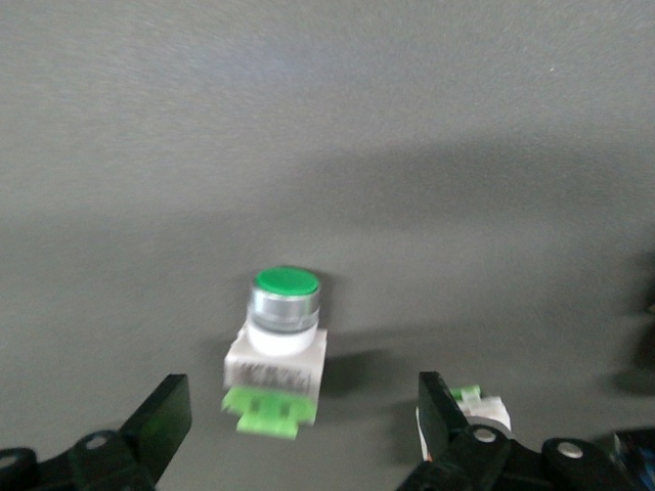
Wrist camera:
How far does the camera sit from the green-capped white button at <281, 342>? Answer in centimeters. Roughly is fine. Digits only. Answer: 15
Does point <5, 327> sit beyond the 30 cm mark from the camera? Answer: Nope.
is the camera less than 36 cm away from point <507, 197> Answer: Yep.
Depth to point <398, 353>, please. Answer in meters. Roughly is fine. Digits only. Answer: 0.18
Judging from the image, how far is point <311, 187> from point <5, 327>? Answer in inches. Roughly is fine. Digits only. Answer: 6
